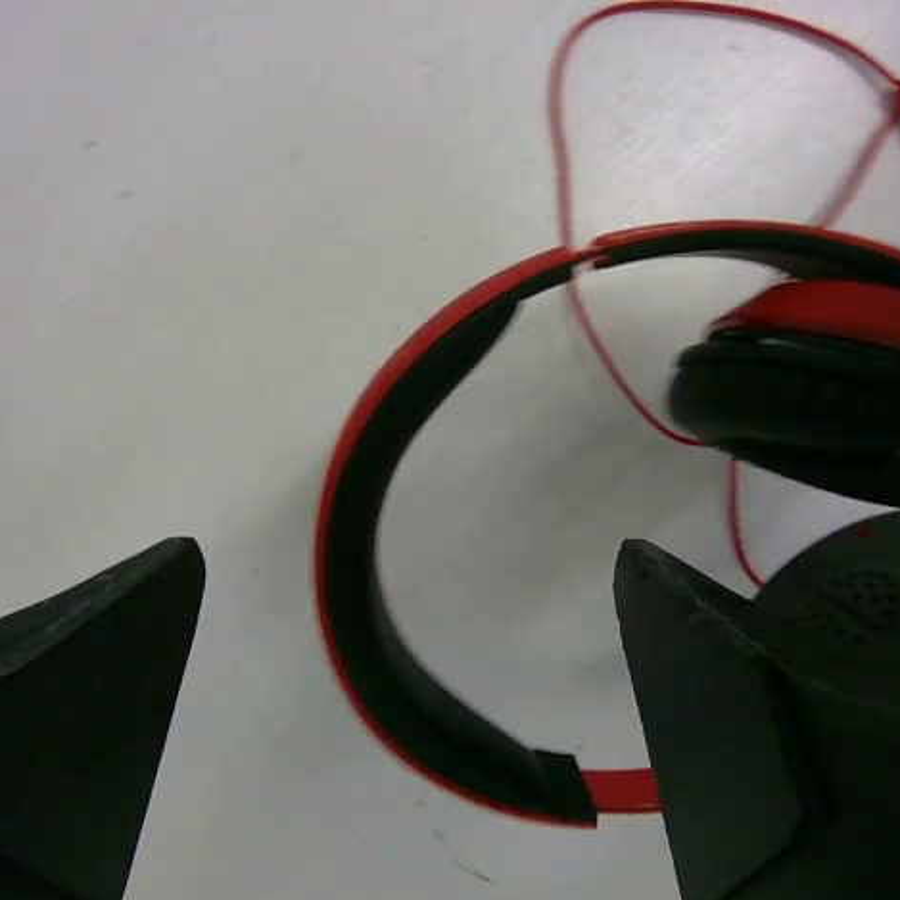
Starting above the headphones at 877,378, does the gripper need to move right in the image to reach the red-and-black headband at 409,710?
no
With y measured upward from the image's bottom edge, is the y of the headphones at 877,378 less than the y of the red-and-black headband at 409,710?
no
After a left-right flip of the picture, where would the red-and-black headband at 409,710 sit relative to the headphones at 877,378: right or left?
right
